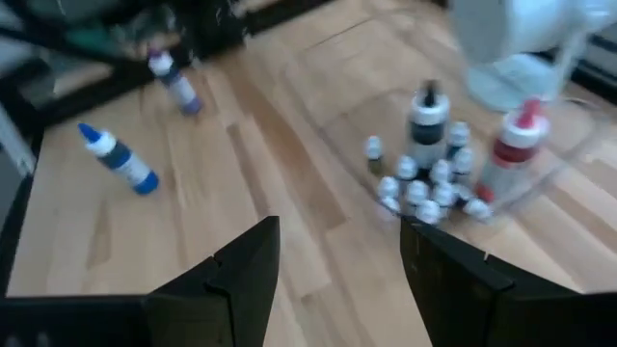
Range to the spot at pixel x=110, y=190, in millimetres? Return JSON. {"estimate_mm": 446}
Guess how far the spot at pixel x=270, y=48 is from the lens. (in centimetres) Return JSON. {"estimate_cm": 58.0}
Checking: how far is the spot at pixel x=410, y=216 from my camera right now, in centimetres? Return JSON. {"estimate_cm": 29.9}
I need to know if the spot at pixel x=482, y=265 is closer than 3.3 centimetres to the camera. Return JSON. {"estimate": false}
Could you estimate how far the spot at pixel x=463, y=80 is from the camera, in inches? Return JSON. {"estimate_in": 16.5}
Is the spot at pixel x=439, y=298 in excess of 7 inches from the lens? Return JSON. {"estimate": false}
